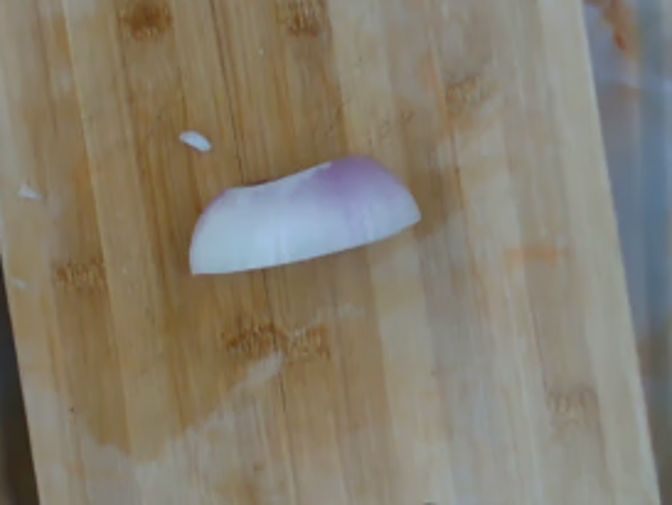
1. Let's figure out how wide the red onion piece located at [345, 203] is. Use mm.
31
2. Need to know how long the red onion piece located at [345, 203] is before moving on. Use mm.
85
